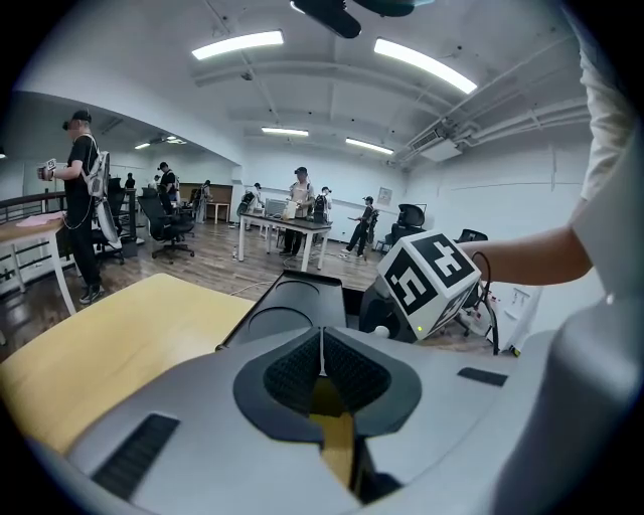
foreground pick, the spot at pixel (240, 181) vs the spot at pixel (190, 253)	spot at pixel (190, 253)
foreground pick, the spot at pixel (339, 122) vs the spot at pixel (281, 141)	spot at pixel (339, 122)
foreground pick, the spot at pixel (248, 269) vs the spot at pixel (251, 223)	spot at pixel (248, 269)
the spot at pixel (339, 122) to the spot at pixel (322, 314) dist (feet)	15
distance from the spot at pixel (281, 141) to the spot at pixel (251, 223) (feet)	10
